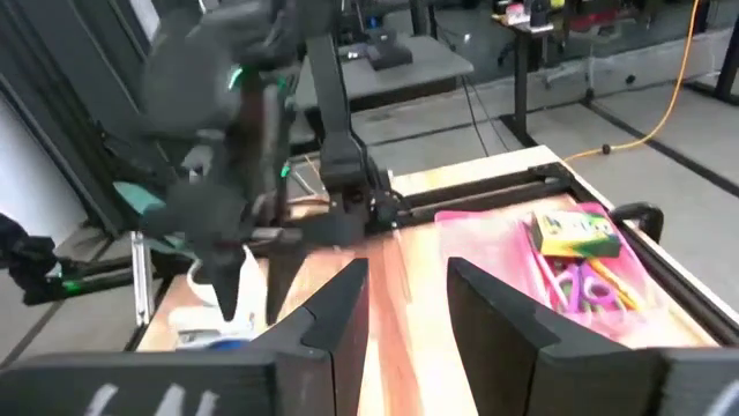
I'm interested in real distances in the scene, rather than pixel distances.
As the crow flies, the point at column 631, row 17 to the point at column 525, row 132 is 95 cm.
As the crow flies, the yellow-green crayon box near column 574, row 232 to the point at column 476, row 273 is 48 cm.
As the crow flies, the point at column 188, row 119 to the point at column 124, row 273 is 61 cm.
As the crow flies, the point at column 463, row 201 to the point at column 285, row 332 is 64 cm.
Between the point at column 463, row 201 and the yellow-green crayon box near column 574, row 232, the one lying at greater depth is the point at column 463, row 201.
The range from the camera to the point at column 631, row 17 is 195 cm.
